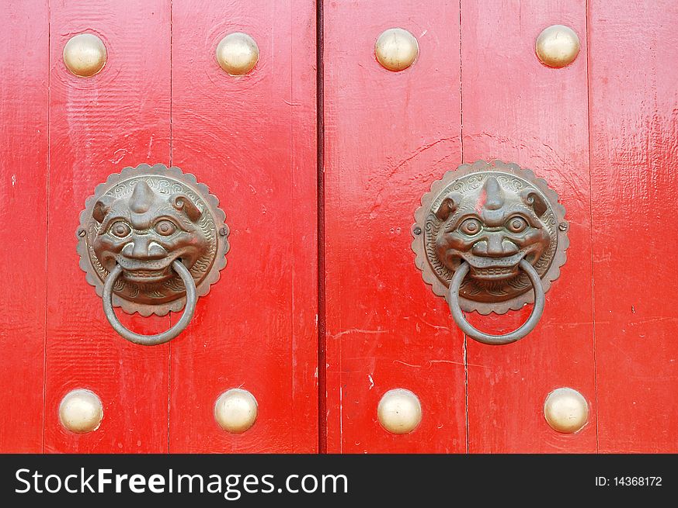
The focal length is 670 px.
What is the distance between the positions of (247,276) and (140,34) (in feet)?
1.23

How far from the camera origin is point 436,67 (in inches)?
36.6

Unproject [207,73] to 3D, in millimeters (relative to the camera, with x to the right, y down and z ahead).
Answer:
(-184, -253, 937)

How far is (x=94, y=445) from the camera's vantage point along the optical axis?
920 millimetres

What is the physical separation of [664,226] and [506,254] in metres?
0.25

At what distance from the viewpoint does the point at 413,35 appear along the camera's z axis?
933 millimetres

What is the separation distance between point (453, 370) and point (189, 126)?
50cm

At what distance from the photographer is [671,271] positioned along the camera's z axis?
3.00 feet

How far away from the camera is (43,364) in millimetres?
928

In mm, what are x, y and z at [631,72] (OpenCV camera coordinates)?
(407, -253, 930)

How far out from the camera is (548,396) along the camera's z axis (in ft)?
2.98

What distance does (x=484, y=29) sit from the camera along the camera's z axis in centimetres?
93

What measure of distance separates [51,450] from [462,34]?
808mm

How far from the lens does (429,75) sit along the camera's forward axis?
929 millimetres

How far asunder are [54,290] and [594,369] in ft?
2.46

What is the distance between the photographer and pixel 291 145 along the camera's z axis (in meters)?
0.93

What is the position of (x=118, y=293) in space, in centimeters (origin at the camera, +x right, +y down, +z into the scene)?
(-30, 5, 92)

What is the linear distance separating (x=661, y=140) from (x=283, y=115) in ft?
1.72
